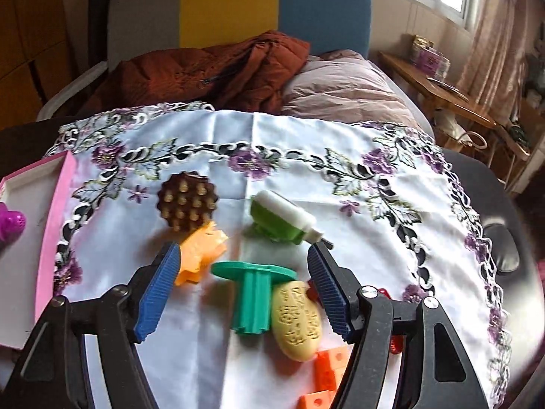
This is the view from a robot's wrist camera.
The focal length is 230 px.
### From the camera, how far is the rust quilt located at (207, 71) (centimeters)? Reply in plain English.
The distance from the camera to the rust quilt located at (207, 71) is 58.2 centimeters.

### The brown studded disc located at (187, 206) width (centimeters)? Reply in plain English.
The true width of the brown studded disc located at (187, 206) is 6.1 centimeters.

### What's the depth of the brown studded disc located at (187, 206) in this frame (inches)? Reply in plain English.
Relative to the camera, the brown studded disc located at (187, 206) sits at a depth of 8.7 inches.

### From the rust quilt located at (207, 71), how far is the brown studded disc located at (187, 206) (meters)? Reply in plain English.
A straight line from the rust quilt located at (207, 71) to the brown studded disc located at (187, 206) would be 0.495 meters long.

